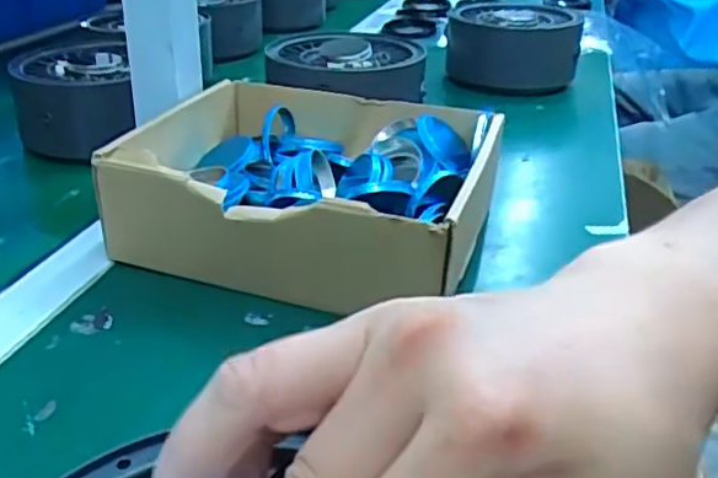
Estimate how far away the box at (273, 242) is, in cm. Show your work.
Endpoints: (90, 161), (488, 212)
Actual size ~ 25.4 cm
Size in the image = sqrt((488 - 90)**2 + (212 - 161)**2) = 401 px
Focal length ~ 720 px
Depth = focal length * actual size / size in the image = 720 * 25.4 / 401 = 45.6 cm
